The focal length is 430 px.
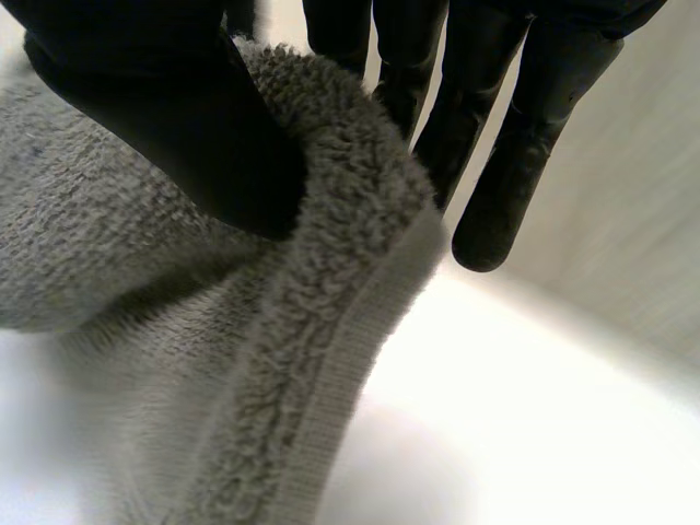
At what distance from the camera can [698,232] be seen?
20.67 inches

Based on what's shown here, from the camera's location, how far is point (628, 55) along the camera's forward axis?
54.9 cm

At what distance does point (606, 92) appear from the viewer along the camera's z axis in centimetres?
56.9

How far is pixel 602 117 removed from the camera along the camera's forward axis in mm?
577

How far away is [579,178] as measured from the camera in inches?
23.86

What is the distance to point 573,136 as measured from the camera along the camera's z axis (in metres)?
0.603

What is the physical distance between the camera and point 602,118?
0.577 meters
